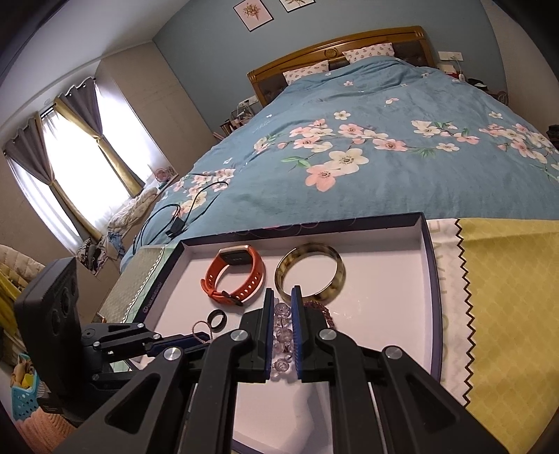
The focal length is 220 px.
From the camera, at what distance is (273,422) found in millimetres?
112

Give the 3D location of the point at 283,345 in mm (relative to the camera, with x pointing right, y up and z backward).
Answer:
(2, -79, -150)

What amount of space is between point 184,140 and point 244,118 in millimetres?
799

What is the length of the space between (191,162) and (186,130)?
0.448m

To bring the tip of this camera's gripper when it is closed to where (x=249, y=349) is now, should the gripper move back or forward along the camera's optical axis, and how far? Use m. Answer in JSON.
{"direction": "back", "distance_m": 0.053}

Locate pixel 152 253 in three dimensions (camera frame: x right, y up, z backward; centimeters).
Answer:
(-26.6, -2.4, -38.9)

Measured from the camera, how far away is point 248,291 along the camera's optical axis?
0.197m

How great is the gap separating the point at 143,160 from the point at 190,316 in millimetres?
2756

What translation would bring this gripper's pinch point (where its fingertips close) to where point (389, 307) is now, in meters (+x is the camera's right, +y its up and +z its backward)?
(0.078, -0.012, -0.009)

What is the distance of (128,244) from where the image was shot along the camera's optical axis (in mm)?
1748

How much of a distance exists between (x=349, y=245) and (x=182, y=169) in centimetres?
258.0

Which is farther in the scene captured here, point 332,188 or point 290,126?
point 290,126

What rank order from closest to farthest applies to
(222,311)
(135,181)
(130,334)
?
(130,334) → (222,311) → (135,181)

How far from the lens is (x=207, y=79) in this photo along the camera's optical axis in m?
1.952

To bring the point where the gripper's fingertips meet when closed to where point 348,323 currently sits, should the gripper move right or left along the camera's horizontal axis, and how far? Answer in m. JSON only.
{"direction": "right", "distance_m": 0.049}

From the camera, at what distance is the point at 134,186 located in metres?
2.038

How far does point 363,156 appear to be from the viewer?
41.4 centimetres

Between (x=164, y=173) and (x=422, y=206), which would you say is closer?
(x=422, y=206)

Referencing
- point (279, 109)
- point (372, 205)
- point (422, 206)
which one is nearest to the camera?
point (422, 206)

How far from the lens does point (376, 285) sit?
0.155m

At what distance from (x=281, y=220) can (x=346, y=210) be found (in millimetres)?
126

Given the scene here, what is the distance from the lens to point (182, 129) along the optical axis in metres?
2.214

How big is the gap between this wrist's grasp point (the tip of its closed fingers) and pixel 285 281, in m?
0.068

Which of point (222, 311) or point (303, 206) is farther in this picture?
point (303, 206)

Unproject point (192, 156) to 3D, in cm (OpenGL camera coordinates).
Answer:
(-110.6, 107.2, -238.6)

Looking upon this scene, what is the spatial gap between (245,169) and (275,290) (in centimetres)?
46.8

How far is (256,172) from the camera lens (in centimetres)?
52.0
